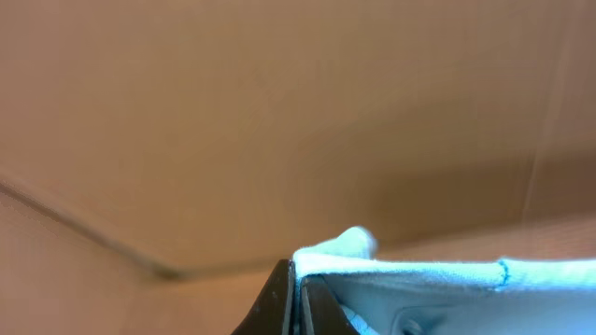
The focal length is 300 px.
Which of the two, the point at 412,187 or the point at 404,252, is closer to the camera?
the point at 412,187

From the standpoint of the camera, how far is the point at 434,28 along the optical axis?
10.14 inches

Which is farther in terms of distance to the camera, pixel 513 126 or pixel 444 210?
pixel 444 210

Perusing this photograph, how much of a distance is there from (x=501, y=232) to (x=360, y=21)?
0.42 m

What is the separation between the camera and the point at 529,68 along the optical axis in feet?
0.93

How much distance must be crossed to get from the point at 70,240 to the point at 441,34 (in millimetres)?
699

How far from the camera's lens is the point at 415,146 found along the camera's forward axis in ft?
1.19

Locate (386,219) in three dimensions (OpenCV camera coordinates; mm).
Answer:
(140, 83, 479)

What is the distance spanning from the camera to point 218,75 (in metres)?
0.30

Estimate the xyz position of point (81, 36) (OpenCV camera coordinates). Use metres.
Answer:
(-0.197, -0.119, 0.275)

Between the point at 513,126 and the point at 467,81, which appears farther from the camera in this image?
the point at 513,126

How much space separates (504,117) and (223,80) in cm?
30.0

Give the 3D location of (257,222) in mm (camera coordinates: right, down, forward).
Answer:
(-68, 92, 506)

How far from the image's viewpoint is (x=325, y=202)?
1.495 ft

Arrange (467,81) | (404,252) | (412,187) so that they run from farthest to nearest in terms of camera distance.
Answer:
(404,252) → (412,187) → (467,81)

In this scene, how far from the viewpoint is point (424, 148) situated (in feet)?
1.20

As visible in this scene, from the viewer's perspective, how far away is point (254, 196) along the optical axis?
0.45 m

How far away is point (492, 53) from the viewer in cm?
27.3

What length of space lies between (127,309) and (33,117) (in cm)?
49.1

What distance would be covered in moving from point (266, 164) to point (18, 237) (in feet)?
1.52

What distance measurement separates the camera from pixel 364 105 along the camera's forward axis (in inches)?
12.63

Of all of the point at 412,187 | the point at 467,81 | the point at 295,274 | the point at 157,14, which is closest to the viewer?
the point at 295,274

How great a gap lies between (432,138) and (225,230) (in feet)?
1.19
